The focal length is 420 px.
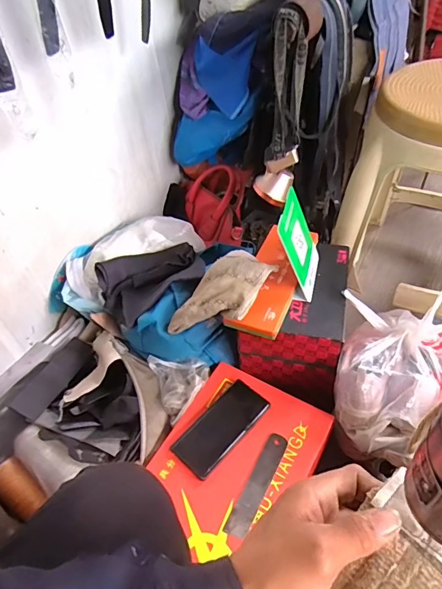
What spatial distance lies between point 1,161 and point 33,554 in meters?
0.54

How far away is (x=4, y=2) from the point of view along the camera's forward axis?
54.2cm

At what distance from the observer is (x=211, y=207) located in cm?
98.6

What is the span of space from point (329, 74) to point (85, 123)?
427 mm

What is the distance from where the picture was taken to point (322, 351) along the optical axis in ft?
2.21

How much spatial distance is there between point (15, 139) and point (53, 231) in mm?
183

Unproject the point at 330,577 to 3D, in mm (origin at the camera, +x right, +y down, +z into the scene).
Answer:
(65, 168, 251)

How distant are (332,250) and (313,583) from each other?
22.96 inches

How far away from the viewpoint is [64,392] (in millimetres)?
709

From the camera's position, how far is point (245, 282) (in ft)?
2.10

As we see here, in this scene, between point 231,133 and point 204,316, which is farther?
point 231,133

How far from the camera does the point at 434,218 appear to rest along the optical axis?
42.49 inches

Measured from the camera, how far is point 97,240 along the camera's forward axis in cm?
86.5

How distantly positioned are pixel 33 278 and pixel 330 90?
61.1 cm

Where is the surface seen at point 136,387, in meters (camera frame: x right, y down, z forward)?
(-0.143, 0.156, 0.712)

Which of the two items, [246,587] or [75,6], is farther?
[75,6]

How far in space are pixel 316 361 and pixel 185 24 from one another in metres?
0.71

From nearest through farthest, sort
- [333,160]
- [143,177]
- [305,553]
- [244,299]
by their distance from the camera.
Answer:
[305,553] → [244,299] → [333,160] → [143,177]

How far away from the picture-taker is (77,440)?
65.4 cm

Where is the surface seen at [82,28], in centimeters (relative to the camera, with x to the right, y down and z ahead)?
(-21.7, -41.6, 66.1)

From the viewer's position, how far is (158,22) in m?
0.80

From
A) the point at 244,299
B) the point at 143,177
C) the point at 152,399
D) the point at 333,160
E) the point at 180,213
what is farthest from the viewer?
the point at 180,213

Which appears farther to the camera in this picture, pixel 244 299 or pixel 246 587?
pixel 244 299
